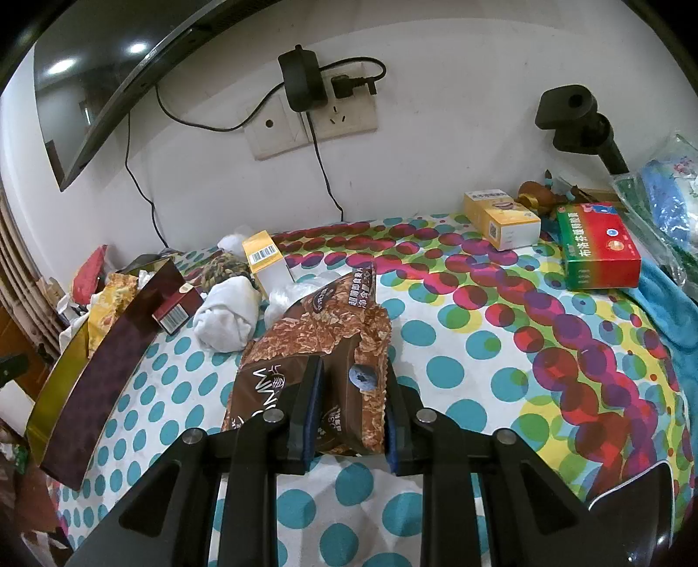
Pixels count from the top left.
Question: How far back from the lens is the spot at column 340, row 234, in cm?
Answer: ~33 cm

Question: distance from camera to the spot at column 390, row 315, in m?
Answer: ~0.20 m

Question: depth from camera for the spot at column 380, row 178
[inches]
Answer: ~12 in

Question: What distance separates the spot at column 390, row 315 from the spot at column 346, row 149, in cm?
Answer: ~21 cm

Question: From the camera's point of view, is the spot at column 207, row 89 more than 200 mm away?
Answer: Yes

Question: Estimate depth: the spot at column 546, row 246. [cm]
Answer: ~21 cm

